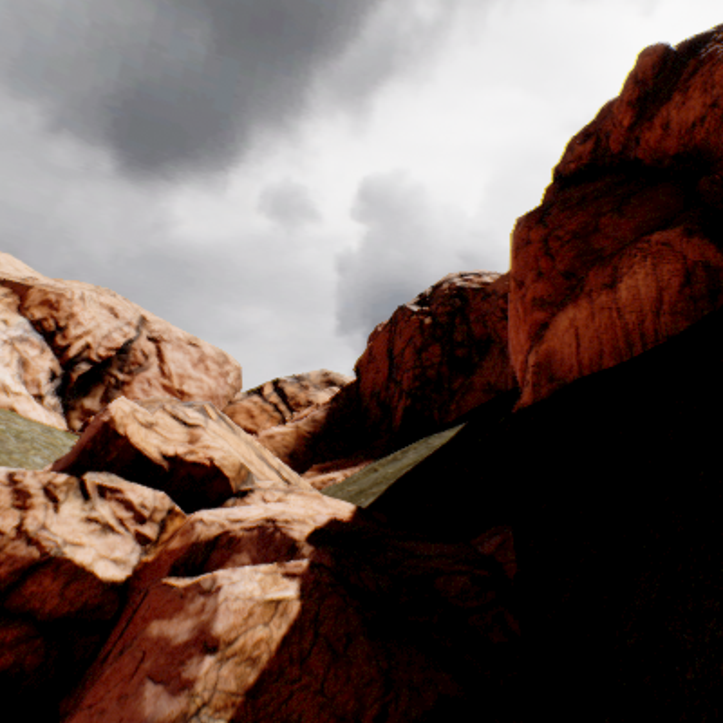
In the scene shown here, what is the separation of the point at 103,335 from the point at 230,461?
45.6 metres

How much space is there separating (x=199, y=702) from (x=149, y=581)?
15.2 ft

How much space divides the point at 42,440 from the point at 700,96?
1449 inches

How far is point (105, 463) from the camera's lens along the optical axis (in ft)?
55.0

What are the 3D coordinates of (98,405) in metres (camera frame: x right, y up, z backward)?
(-27.32, -4.55, -57.84)

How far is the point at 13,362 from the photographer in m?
48.8

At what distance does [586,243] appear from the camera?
17.4 m

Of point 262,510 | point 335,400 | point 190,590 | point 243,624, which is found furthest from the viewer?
point 335,400

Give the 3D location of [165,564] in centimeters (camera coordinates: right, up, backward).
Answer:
(-435, -436, -1290)

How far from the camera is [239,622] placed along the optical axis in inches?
364

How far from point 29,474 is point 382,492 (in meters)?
11.8

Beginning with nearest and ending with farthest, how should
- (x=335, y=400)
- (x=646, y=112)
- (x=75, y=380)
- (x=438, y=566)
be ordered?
(x=438, y=566), (x=646, y=112), (x=335, y=400), (x=75, y=380)

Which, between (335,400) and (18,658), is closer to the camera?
(18,658)

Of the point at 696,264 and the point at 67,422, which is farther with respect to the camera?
the point at 67,422

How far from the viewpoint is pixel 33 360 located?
51.0m

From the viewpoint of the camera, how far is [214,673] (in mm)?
8646

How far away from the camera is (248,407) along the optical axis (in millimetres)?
67336

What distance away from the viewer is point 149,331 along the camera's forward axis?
63.5 m

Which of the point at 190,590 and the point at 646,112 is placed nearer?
the point at 190,590

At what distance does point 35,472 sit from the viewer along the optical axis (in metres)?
14.9

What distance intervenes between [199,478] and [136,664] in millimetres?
8198

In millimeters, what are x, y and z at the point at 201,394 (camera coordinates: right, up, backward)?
(-18685, -3706, -65914)

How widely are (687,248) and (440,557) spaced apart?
9.37 metres
